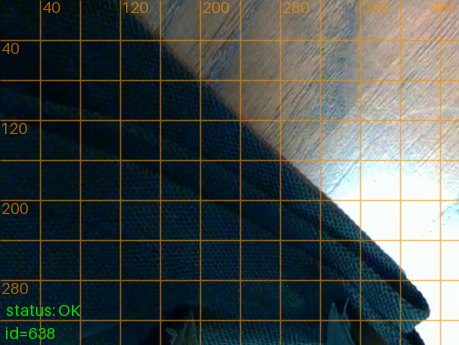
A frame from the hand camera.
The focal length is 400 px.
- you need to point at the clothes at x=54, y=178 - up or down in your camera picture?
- up
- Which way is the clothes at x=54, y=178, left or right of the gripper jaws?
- left
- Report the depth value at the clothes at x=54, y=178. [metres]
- 0.084 m
